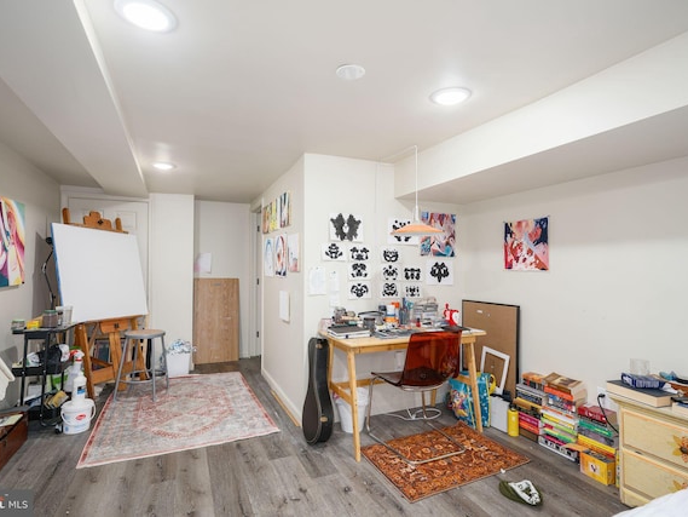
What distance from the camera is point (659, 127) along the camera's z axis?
1.85m

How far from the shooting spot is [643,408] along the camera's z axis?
83.0 inches

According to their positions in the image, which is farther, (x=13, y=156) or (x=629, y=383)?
(x=13, y=156)

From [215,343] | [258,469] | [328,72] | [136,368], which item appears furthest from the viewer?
[215,343]

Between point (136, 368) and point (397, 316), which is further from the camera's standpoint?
point (136, 368)

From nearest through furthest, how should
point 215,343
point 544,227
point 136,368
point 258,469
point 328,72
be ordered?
point 328,72 → point 258,469 → point 544,227 → point 136,368 → point 215,343

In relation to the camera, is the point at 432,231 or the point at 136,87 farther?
the point at 432,231

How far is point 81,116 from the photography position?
213 cm

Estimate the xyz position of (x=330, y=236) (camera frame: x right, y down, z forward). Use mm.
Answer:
(-119, -195, 3275)

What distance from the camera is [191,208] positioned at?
4937 millimetres

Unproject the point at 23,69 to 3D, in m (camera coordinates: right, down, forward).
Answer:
(-1.43, -0.84, 1.61)

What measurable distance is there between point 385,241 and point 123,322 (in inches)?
117

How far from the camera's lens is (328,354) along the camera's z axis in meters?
2.98

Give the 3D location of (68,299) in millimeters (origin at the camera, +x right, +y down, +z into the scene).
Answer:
(-2592, 386, 3400)

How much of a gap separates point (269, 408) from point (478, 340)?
2.15 meters

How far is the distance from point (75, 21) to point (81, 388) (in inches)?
115

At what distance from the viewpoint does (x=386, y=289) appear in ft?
11.5

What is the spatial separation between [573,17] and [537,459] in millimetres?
2697

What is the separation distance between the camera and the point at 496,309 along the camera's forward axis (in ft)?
11.5

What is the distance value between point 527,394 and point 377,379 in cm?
121

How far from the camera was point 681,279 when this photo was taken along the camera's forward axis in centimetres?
231

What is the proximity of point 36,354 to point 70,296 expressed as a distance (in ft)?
1.91

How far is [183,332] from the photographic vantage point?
4873 millimetres
